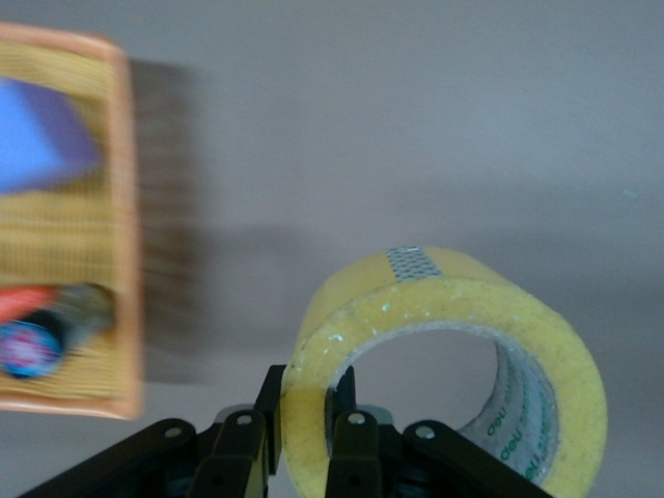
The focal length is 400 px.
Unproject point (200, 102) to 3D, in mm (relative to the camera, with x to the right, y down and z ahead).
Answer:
(-110, -124, 327)

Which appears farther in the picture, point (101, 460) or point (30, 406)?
point (30, 406)

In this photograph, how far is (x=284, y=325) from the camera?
375mm

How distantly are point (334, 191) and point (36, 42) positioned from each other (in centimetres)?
22.8

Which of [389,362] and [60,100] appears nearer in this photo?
[60,100]

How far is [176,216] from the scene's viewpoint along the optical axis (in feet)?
1.138

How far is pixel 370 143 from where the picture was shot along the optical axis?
341 mm

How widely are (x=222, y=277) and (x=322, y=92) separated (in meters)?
0.181

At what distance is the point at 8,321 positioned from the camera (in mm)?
279

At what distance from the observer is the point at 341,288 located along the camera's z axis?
14.2cm

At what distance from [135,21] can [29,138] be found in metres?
0.125

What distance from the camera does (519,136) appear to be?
343 mm

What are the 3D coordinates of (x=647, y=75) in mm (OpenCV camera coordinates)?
(262, -150, 335)

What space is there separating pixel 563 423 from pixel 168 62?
35.0 centimetres

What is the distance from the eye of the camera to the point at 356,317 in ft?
0.424

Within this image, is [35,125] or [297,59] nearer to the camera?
[35,125]

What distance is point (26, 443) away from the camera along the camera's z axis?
0.394m

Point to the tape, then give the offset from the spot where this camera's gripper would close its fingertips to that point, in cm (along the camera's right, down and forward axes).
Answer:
(446, 363), offset (11.9, 4.5, 22.6)
